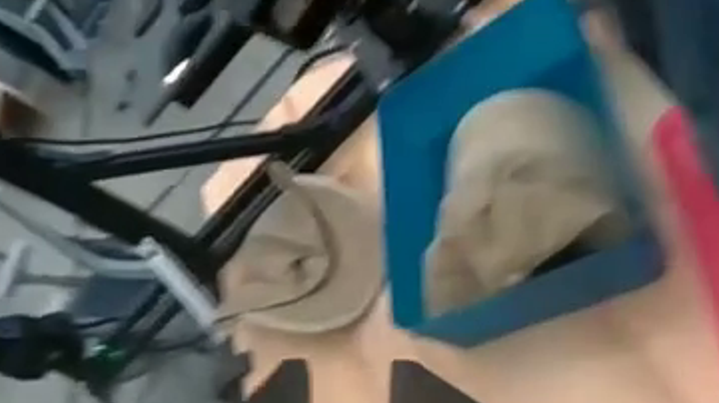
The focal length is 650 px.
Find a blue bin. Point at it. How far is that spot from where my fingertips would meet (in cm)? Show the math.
Where the fingertips would meet: pixel (354, 388), depth ≈ 10.9 cm
Blue bin: pixel (526, 52), depth ≈ 55.4 cm
Ahead = object depth - fingertip depth = 55.4 - 10.9 = 44.5 cm
Right of the fingertips ≈ 19.1 cm
Down from the fingertips ≈ -21.3 cm
Total distance = √(ahead² + right² + down²) = √(44.5² + 19.1² + (-21.3)²) = 52.9 cm
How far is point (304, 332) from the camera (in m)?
0.66
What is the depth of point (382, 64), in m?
0.70
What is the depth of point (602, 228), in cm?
38.8
